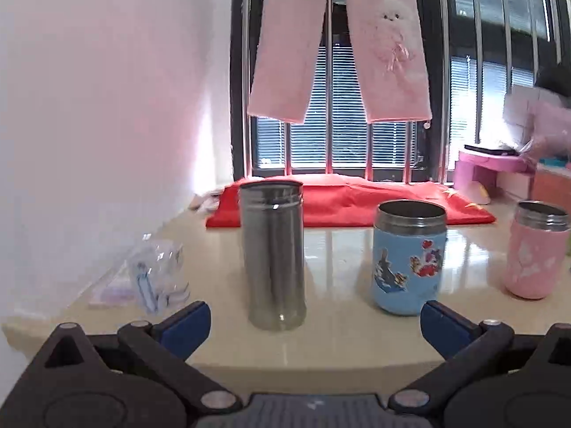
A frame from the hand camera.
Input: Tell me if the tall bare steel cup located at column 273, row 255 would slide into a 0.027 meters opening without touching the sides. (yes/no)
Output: No.
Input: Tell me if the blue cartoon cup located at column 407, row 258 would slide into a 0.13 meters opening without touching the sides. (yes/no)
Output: Yes.
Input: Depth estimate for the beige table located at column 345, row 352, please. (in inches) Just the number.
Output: 11.9
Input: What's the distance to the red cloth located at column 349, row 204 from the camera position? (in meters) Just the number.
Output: 0.795
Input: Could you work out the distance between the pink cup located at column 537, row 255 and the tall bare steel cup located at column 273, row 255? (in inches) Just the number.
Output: 12.4
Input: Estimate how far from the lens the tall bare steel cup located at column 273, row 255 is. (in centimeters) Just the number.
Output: 31.6
